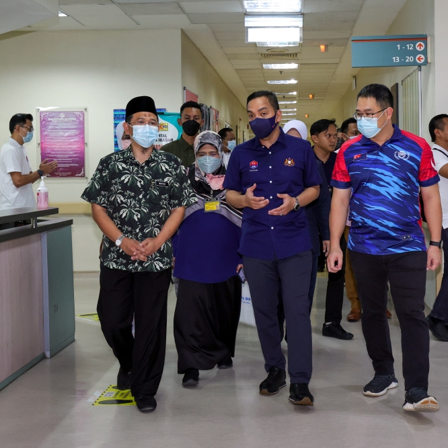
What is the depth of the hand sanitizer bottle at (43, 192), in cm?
503.1
